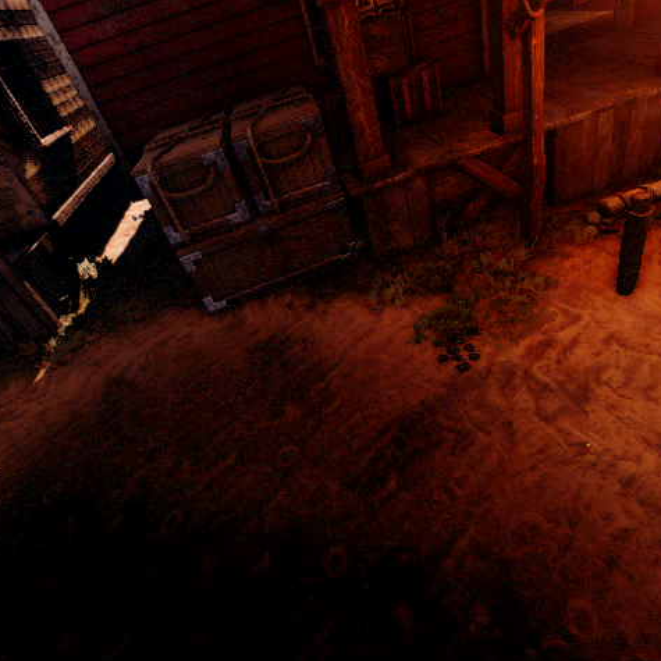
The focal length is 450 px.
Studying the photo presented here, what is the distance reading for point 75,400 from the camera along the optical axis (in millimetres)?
5097

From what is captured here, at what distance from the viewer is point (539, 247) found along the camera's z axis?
4.78 meters

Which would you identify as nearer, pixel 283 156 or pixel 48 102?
pixel 283 156

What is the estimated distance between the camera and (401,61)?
5.86m

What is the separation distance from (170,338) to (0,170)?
398 cm

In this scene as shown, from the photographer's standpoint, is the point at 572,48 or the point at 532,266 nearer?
the point at 532,266

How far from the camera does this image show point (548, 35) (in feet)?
27.2

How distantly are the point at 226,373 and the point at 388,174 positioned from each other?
9.22 ft

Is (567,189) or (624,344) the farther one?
(567,189)

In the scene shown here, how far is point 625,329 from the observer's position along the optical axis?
3606 millimetres

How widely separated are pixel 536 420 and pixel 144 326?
4931 mm

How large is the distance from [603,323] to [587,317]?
0.13m

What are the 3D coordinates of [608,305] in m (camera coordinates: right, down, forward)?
(2.47, -0.21, 3.87)

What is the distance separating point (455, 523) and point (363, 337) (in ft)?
7.10

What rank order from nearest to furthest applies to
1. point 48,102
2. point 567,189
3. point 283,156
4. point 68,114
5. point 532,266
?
point 532,266 < point 283,156 < point 567,189 < point 48,102 < point 68,114

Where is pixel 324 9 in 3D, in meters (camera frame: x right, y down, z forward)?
(-0.04, -2.87, 4.18)

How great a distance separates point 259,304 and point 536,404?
350 cm

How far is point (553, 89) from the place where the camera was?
5731 millimetres

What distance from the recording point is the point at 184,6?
6.25 metres

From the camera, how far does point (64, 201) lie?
318 inches

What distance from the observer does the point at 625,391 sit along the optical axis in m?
3.13

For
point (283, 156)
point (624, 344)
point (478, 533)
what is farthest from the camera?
point (283, 156)

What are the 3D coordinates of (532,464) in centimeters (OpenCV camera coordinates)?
(136, 91, 290)
